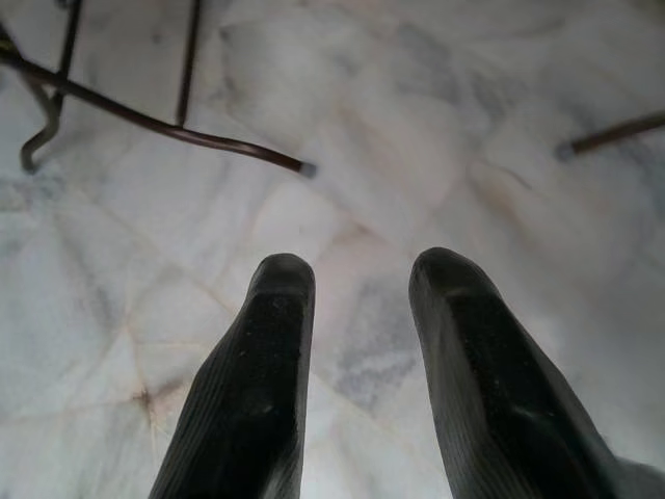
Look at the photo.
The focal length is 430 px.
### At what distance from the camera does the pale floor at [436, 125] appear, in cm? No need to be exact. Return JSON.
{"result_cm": 76}

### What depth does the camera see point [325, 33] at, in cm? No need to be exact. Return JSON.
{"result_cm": 83}

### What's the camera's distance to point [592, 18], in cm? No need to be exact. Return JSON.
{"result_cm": 79}

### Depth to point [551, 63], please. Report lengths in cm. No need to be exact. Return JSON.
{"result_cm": 78}

